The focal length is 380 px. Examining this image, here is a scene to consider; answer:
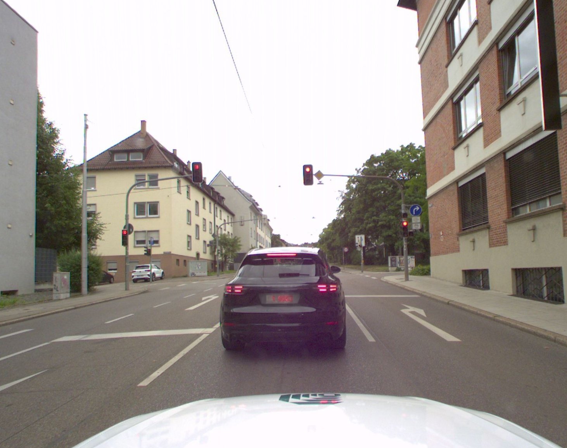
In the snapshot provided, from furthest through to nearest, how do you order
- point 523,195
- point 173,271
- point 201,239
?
point 201,239
point 173,271
point 523,195

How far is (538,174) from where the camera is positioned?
1040 centimetres

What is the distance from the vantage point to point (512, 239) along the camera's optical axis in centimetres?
1142

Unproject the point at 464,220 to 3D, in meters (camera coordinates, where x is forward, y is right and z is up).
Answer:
(15.55, 7.66, 0.11)

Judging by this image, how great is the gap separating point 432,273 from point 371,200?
24.6 metres

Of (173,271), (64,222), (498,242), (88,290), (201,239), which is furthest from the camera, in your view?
(201,239)

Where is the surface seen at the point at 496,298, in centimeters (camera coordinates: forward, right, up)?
(1058, 628, -216)

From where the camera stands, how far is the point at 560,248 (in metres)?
9.16

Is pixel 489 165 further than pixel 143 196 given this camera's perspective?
No

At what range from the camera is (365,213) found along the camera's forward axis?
43.4 m

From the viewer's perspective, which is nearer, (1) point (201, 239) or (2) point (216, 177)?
(1) point (201, 239)

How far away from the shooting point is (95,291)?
1934cm

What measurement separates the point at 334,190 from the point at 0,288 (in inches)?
1763

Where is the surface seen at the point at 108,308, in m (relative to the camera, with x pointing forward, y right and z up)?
(13.11, -5.98, -2.90)

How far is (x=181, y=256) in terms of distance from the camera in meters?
40.9

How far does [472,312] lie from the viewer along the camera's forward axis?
9246 mm

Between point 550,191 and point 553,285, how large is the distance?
247 cm

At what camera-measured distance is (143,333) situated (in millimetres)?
7753

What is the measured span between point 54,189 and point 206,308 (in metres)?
13.8

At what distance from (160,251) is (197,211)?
10.9 meters

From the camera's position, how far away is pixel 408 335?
6.79 m

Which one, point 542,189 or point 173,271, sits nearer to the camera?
point 542,189

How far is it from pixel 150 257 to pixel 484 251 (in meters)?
25.8
